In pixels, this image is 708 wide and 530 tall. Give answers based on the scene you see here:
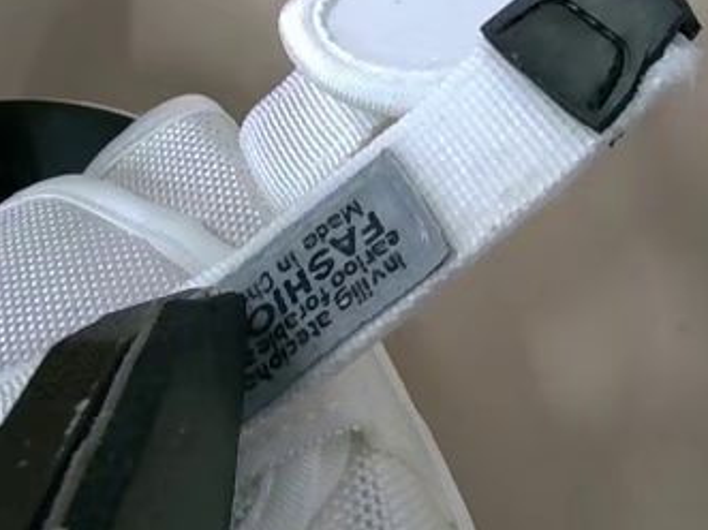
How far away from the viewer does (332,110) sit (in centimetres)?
12.4

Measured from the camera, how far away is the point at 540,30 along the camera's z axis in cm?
9.4

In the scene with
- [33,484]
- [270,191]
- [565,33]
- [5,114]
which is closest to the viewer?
[33,484]

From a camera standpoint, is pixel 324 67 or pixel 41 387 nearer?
pixel 41 387

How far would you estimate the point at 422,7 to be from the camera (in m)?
0.122

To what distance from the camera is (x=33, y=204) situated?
13.6 cm

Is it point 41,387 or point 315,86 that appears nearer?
point 41,387

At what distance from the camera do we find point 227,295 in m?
0.093

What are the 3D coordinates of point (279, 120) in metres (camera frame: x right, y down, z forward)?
(-0.011, -0.022, 0.128)

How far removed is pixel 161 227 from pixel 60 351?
53 millimetres

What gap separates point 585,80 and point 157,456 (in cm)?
5.8

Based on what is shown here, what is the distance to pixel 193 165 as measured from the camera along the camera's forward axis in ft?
0.465

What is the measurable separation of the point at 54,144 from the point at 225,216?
2.20 inches

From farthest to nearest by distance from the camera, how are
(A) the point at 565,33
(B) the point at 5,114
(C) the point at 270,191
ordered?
(B) the point at 5,114, (C) the point at 270,191, (A) the point at 565,33

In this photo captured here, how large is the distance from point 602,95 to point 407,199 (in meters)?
0.024

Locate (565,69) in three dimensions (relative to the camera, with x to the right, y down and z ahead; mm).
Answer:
(24, -22, 91)

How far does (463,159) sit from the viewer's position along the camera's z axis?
94mm

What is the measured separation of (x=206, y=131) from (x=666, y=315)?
0.297ft

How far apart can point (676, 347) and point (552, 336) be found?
23 mm

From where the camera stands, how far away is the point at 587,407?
152 millimetres

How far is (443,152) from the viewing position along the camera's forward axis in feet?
0.314

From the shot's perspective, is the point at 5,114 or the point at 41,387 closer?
the point at 41,387

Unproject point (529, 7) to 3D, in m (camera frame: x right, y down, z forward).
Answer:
(0.020, -0.030, 0.095)
